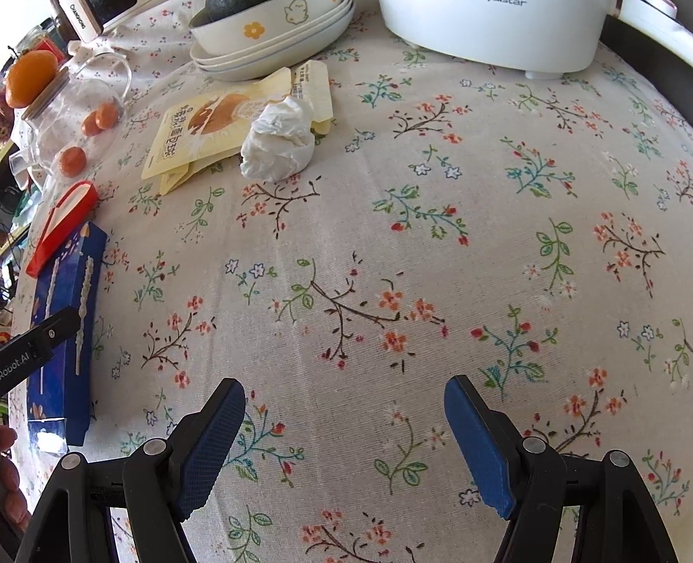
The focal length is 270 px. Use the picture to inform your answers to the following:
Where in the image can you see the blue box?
[63,379]

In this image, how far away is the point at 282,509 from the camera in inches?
4.56

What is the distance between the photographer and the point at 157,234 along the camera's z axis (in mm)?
194

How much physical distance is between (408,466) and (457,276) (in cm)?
8.8

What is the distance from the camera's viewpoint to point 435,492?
0.107 meters

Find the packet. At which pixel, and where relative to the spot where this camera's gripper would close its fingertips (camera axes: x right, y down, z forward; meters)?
(208, 125), offset (-0.107, -0.162, 0.066)

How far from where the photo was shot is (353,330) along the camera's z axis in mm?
140

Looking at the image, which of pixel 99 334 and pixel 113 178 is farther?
pixel 113 178

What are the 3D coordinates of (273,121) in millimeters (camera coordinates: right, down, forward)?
(-40, -91, 146)

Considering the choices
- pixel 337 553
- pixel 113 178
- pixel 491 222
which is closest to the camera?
pixel 337 553

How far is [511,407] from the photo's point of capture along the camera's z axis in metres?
0.113

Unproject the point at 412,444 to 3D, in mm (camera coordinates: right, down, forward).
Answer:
(28, 65, 117)

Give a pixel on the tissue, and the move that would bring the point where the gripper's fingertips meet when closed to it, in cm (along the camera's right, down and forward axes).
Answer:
[279,145], offset (-3.9, -11.8, 2.8)

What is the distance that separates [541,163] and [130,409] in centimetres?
29.8

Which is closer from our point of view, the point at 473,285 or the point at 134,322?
the point at 473,285

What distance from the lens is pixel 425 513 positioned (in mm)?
104

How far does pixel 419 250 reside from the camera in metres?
0.147

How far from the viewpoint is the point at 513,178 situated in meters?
0.152

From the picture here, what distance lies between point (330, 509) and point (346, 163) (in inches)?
7.30

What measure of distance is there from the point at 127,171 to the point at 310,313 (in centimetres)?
26.3
